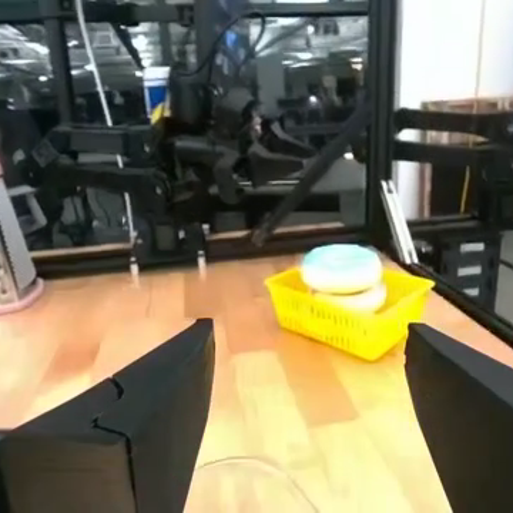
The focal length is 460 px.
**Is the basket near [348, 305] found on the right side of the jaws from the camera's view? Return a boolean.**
true

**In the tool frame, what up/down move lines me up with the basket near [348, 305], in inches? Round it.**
It's 6 inches down.

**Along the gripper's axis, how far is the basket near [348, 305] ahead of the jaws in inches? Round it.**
Looks like 13 inches.

